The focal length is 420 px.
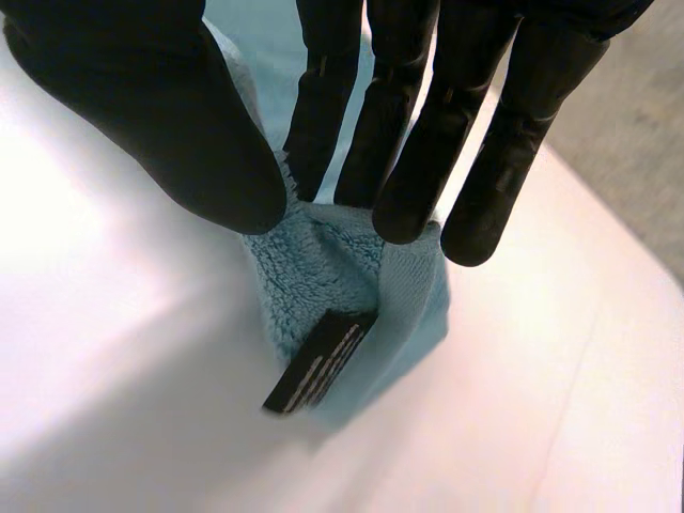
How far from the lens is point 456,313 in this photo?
12.49 inches

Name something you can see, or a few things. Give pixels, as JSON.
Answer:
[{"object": "black label", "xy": [320, 364]}]

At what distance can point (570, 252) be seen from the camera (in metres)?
0.47

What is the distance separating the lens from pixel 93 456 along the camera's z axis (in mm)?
171

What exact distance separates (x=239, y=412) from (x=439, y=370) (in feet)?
0.45

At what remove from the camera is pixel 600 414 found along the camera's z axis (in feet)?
1.15

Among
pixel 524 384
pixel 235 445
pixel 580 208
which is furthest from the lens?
pixel 580 208

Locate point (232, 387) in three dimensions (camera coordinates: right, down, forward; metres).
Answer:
(-0.053, 0.067, 0.210)

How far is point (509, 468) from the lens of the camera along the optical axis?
0.27m

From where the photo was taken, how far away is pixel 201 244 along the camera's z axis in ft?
0.78

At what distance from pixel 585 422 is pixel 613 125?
1.427 feet

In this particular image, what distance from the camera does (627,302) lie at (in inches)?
18.87

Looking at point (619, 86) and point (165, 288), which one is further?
point (619, 86)

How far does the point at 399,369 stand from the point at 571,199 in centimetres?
41.7

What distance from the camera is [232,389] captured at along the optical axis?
0.21 m

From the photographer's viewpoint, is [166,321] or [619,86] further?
[619,86]

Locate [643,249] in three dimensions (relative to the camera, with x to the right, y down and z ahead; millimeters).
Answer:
(441, -5, 601)
